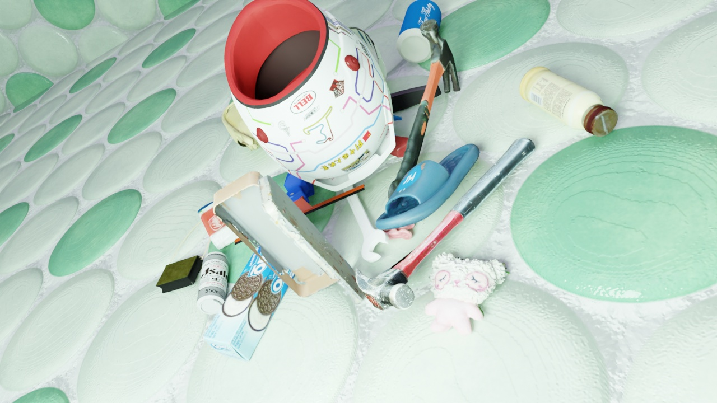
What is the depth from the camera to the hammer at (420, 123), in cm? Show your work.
Edges: (425, 21), (390, 197)
Actual span across the line of sight ≈ 29.4 cm
Span in the image = sqrt((425 - 390)^2 + (197 - 21)^2) = 179 px
Focal length ≈ 510 px
Distance from the camera = focal length * actual span / span in the image = 510 * 29.4 / 179 = 83.8 cm
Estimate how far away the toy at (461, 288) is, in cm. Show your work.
Edges: (430, 275), (506, 275)
Actual span across the line of sight ≈ 9.0 cm
Span in the image = 506 - 430 = 76 px
Distance from the camera = focal length * actual span / span in the image = 510 * 9.0 / 76 = 60.4 cm
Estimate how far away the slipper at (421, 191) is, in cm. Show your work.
Edges: (383, 230), (470, 143)
Actual span across the line of sight ≈ 17.3 cm
Span in the image = sqrt((470 - 383)^2 + (230 - 143)^2) = 123 px
Distance from the camera = focal length * actual span / span in the image = 510 * 17.3 / 123 = 71.7 cm
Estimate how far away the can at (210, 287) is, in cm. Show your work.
Edges: (216, 251), (210, 315)
Actual span across the line of sight ≈ 10.7 cm
Span in the image = sqrt((216 - 210)^2 + (315 - 251)^2) = 64 px
Distance from the camera = focal length * actual span / span in the image = 510 * 10.7 / 64 = 85.3 cm
